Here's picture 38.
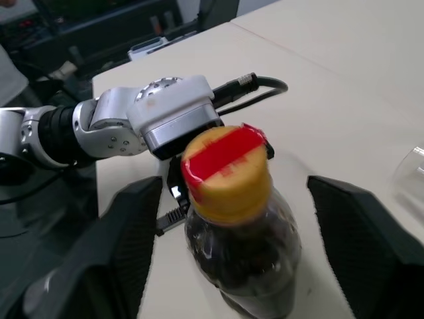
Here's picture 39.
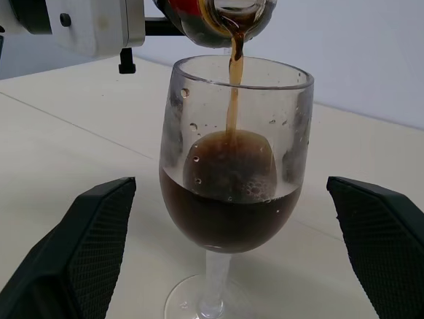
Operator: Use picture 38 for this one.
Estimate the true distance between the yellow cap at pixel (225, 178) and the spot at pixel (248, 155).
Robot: 11 mm
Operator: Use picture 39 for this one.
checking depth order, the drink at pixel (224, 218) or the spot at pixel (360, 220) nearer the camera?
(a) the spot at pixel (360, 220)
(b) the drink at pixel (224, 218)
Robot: (a)
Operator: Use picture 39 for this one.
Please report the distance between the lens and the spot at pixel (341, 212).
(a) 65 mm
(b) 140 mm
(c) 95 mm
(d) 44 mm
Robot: (c)
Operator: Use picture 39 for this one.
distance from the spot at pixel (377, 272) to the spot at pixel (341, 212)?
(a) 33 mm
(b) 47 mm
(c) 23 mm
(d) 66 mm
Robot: (c)
